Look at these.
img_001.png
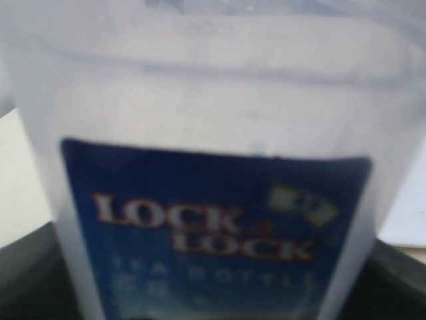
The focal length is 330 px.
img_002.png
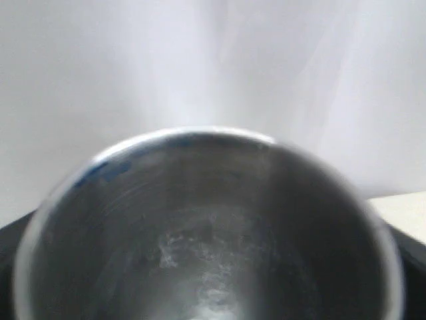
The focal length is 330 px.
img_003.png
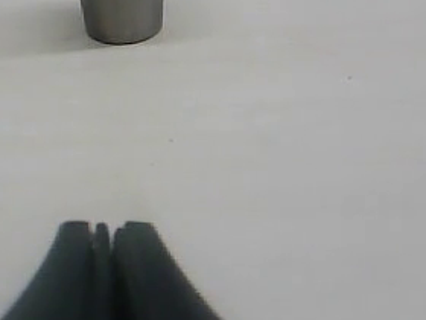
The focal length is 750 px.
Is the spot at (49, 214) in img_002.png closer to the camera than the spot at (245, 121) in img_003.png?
Yep
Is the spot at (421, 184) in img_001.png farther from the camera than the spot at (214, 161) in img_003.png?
Nope
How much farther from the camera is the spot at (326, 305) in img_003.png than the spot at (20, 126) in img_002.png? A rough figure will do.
7 inches
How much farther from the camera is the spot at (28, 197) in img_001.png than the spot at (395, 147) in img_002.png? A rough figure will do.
2 inches
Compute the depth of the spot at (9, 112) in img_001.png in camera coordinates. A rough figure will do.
About 18 inches
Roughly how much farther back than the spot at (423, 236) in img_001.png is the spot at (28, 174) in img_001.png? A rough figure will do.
About 4 inches
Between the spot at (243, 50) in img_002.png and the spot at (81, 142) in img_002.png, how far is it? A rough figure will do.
About 4 inches
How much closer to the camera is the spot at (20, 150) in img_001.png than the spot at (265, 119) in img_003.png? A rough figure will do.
4 inches
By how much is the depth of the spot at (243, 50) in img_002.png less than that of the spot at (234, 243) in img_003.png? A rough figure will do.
8 inches
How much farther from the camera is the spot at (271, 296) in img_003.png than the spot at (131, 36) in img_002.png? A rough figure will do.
8 inches
